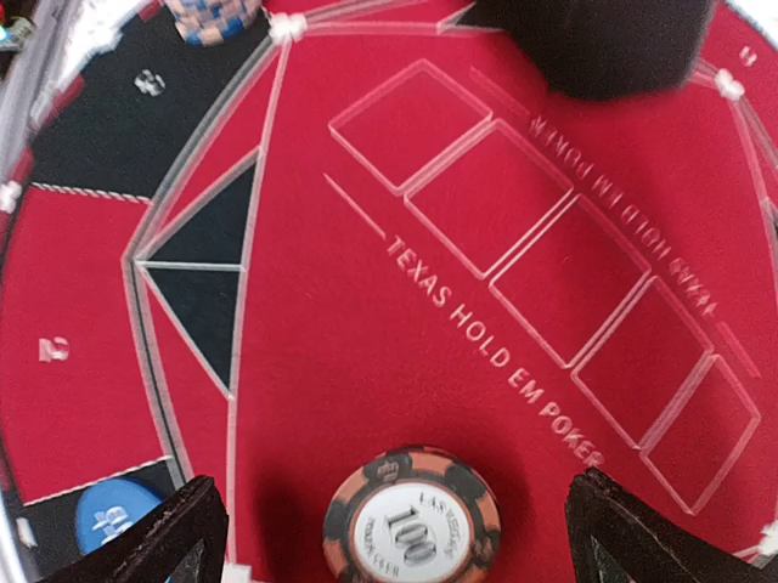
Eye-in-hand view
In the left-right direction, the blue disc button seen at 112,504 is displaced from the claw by 3.7 inches left.
